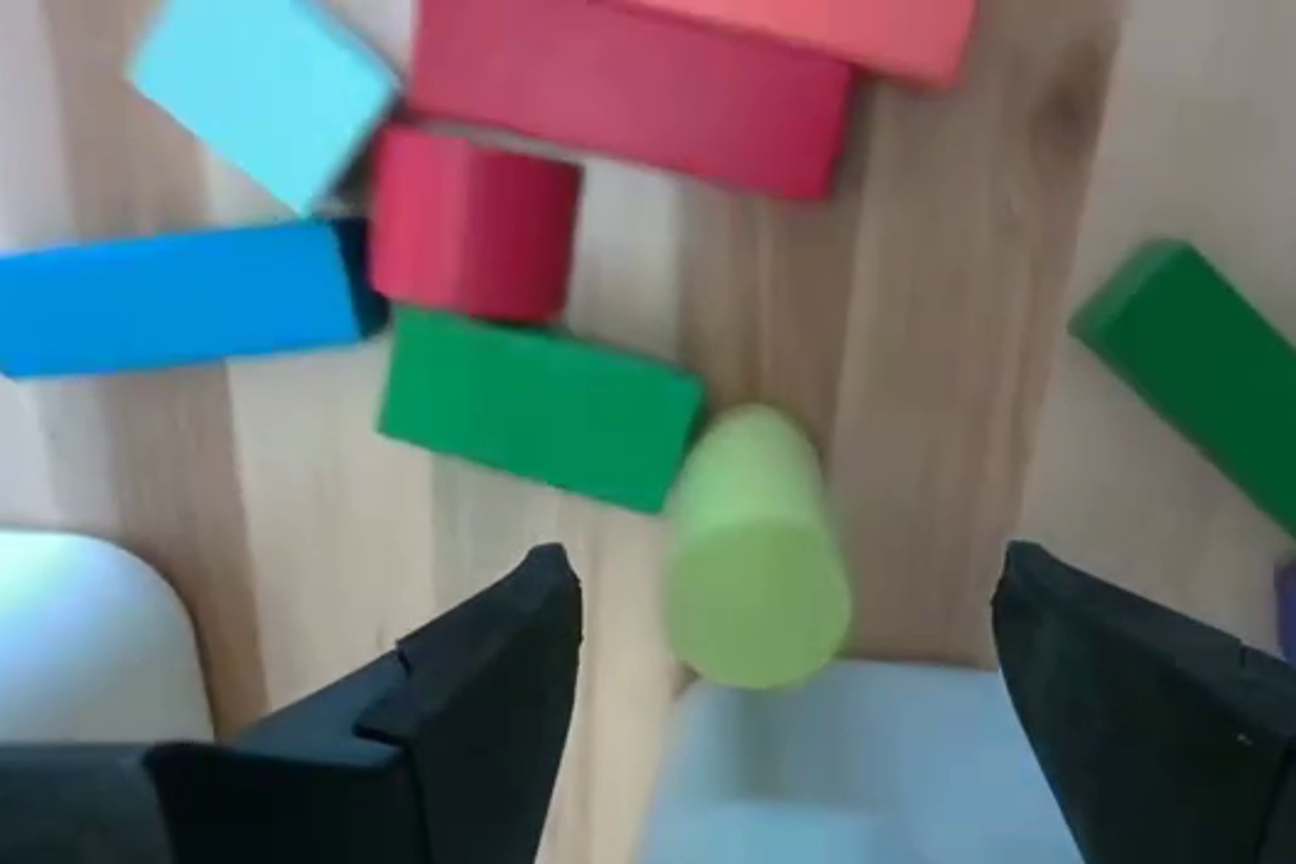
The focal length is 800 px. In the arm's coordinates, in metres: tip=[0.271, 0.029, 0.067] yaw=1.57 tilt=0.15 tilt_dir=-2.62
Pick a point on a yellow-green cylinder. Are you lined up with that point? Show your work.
Yellow-green cylinder: at (757, 565)
Where the gripper would land: (784, 569)
Error right in the image ≈ -0.004 m
Error up in the image ≈ 0.000 m
Image right, in the arm's axes = (cos(yaw), sin(yaw)) = (cos(1.57), sin(1.57)) = (0.001, 1.000)
Image up, in the arm's axes = (-sin(yaw), cos(yaw)) = (-1.000, 0.001)
Move = error right * image right + error up * image up = -0.004 * (0.001, 1.000) + 0.000 * (-1.000, 0.001) = (0.000, -0.004) m
New position = tip + move = (0.271, 0.029) + (0.000, -0.004) = (0.271, 0.025) m
Length of the move = sqrt(0.000^2 + (-0.004)^2) = 0.004 m
Lined up (within 0.02 m)? 0.004 < 0.02, so yes
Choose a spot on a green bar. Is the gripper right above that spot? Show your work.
Green bar: at (1172, 327)
Where the gripper would land: (784, 569)
Error right in the image ≈ 0.072 m
Error up in the image ≈ 0.032 m
Image right, in the arm's axes = (cos(yaw), sin(yaw)) = (cos(1.57), sin(1.57)) = (0.001, 1.000)
Image up, in the arm's axes = (-sin(yaw), cos(yaw)) = (-1.000, 0.001)
Move = error right * image right + error up * image up = 0.072 * (0.001, 1.000) + 0.032 * (-1.000, 0.001) = (-0.032, 0.072) m
New position = tip + move = (0.271, 0.029) + (-0.032, 0.072) = (0.239, 0.101) m
Length of the move = sqrt((-0.032)^2 + 0.072^2) = 0.079 m
Lined up (within 0.02 m)? 0.079 >= 0.02, so no
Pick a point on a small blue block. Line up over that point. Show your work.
Small blue block: at (128, 305)
Where the gripper would land: (784, 569)
Error right in the image ≈ -0.126 m
Error up in the image ≈ 0.037 m
Image right, in the arm's axes = (cos(yaw), sin(yaw)) = (cos(1.57), sin(1.57)) = (0.001, 1.000)
Image up, in the arm's axes = (-sin(yaw), cos(yaw)) = (-1.000, 0.001)
Move = error right * image right + error up * image up = -0.126 * (0.001, 1.000) + 0.037 * (-1.000, 0.001) = (-0.037, -0.126) m
New position = tip + move = (0.271, 0.029) + (-0.037, -0.126) = (0.234, -0.097) m
Length of the move = sqrt((-0.037)^2 + (-0.126)^2) = 0.131 m
Already lined up (within 0.02 m)? 0.131 >= 0.02, so no
